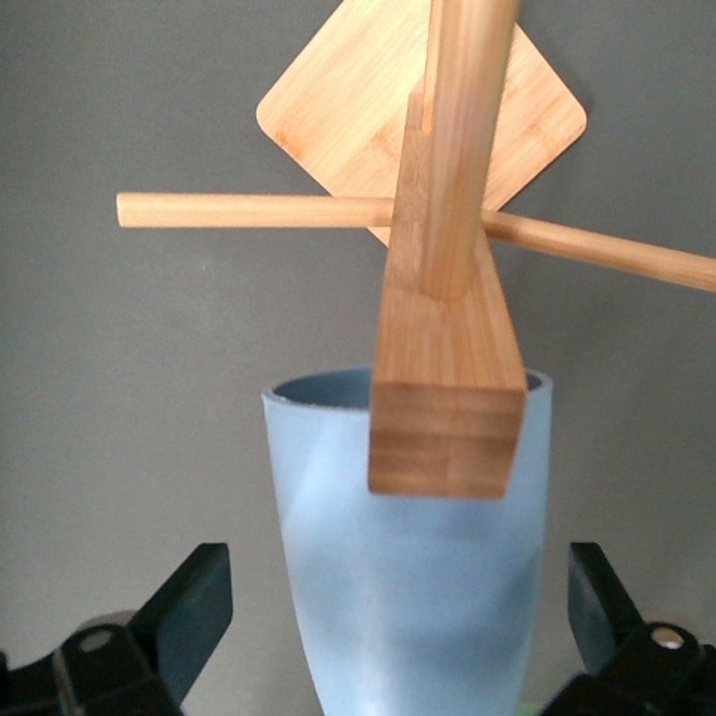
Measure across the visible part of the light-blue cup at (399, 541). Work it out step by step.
Real size: about 6.8 cm
Edge pixels: (282, 541), (542, 541)
Size in the image = 542 - 282 = 260 px
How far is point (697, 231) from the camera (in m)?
0.428
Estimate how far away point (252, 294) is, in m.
0.456
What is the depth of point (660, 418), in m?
0.521
